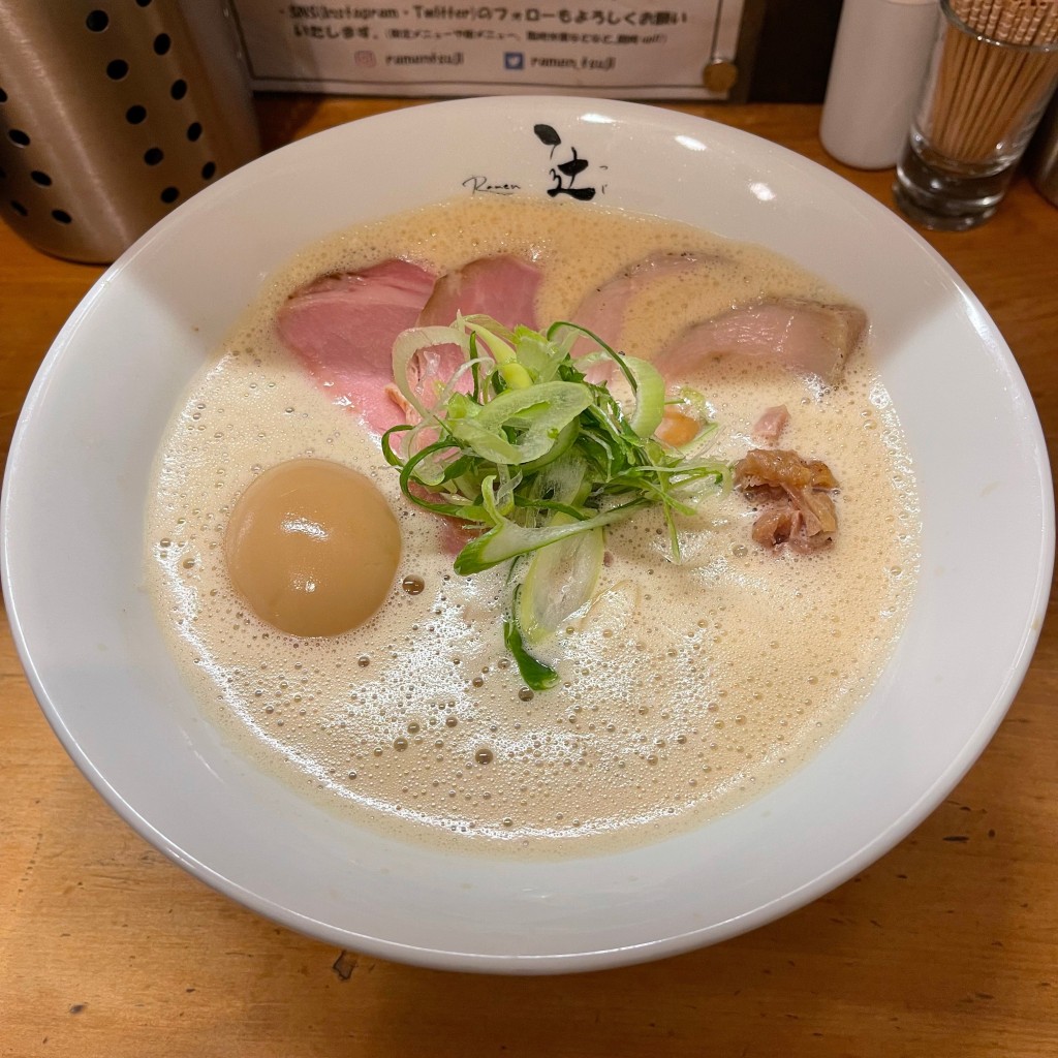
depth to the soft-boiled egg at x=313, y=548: 32.9 cm
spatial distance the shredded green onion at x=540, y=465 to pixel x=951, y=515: 10.0 cm
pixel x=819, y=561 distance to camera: 33.4 cm
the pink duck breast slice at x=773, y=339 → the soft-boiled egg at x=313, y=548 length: 13.5 cm
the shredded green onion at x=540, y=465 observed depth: 32.7 cm
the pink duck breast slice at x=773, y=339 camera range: 36.2 cm
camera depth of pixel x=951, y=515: 32.7 cm
